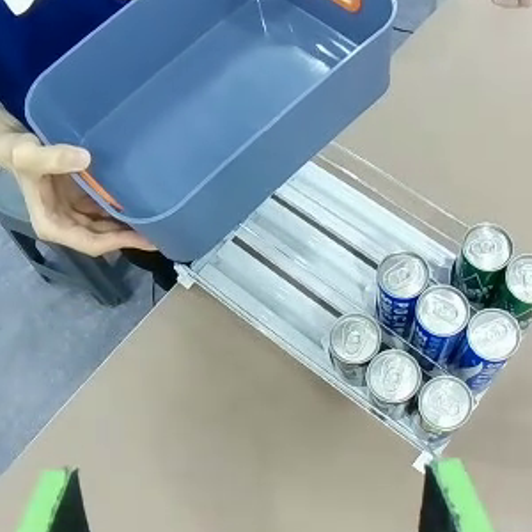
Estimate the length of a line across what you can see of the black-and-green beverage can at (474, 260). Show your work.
True size ≈ 4.8 cm
Edges: (457, 254), (502, 272)
Size in pixels = √((502 - 457)² + (272 - 254)²) = 48 px
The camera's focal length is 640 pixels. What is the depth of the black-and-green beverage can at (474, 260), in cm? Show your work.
Depth = focal length · true size / size in pixels = 640 · 4.8 / 48 = 64.0 cm
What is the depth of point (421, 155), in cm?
80.8
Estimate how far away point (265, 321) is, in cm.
75.7
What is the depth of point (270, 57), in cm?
58.6
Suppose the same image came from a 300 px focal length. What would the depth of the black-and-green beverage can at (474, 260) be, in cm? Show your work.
Depth = focal length · true size / size in pixels = 300 · 4.8 / 48 = 30.0 cm
